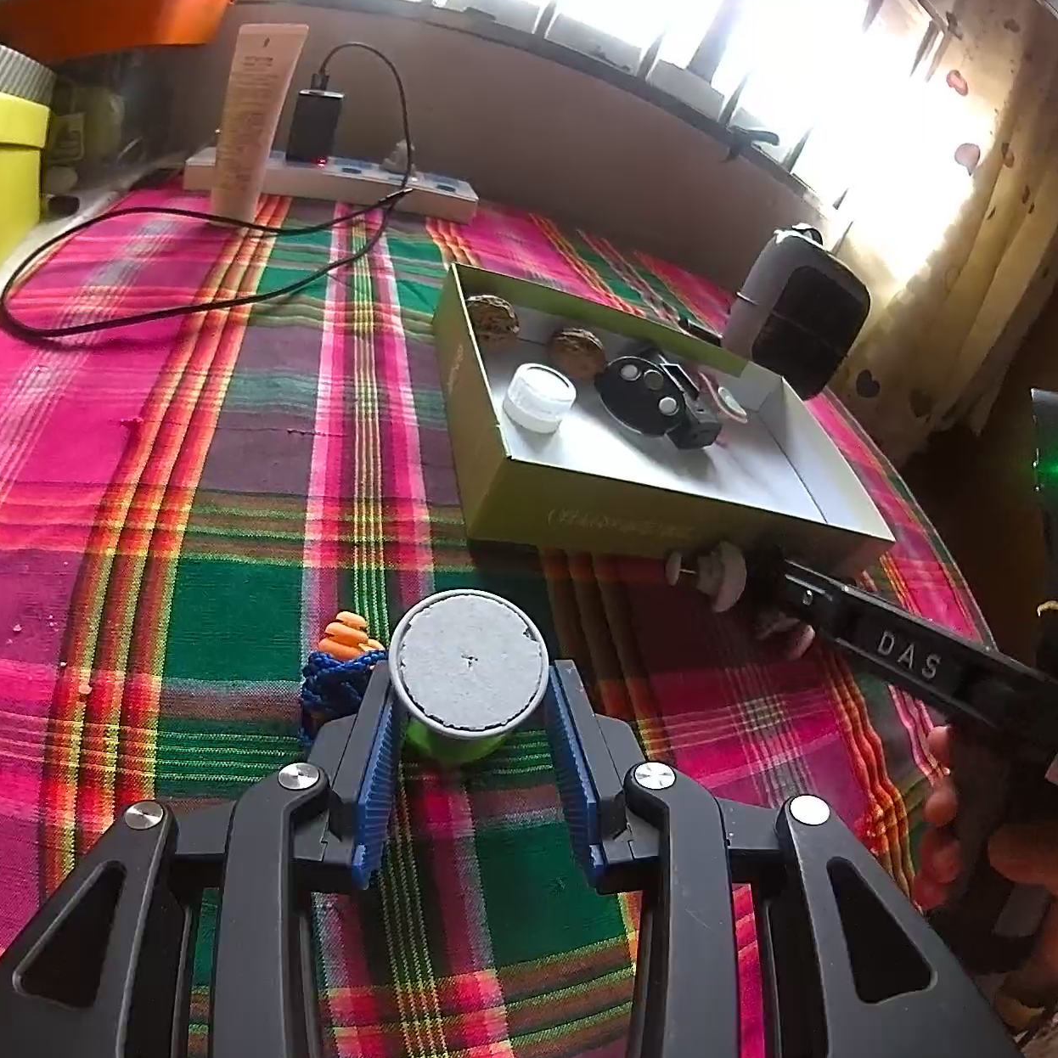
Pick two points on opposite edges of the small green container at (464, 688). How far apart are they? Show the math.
Physical size ≈ 3.4 cm
Edges: (394, 695), (547, 650)
Size in the image = √((547 − 394)² + (695 − 650)²) = 159 px
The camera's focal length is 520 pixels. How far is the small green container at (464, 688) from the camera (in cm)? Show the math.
Depth = focal length × physical size ÷ size in the image = 520 × 3.4 ÷ 159 = 11.1 cm
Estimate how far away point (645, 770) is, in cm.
7.8
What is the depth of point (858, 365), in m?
0.681
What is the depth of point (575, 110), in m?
0.457
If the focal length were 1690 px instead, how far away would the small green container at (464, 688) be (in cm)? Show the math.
Depth = focal length × physical size ÷ size in the image = 1690 × 3.4 ÷ 159 = 36.1 cm
